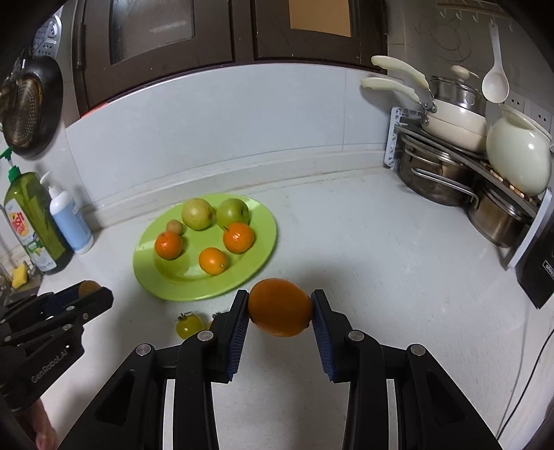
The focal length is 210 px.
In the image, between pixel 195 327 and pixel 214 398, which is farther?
pixel 195 327

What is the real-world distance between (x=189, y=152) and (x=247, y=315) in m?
0.359

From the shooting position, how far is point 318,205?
0.369 m

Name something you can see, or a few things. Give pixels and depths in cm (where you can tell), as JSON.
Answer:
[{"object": "plate", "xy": [262, 222], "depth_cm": 31.0}, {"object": "cream kettle", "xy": [519, 156]}, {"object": "black appliance", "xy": [540, 272]}]

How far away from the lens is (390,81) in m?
0.304

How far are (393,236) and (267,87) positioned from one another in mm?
341

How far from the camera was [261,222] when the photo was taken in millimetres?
310

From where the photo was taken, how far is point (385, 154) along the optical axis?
0.474m

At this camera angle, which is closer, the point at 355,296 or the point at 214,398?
the point at 214,398

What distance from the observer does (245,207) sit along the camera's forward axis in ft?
0.994

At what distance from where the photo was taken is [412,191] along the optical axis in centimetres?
40.7

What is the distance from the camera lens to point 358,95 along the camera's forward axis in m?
0.372

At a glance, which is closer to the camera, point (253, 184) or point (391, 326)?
point (391, 326)

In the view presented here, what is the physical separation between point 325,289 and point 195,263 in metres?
0.172

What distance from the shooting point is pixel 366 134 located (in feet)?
1.454

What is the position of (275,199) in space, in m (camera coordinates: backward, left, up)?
(-0.391, 0.009, 0.072)

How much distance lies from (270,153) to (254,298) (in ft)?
1.211

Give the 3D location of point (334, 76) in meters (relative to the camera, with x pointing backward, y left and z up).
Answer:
(-0.334, -0.111, 0.329)
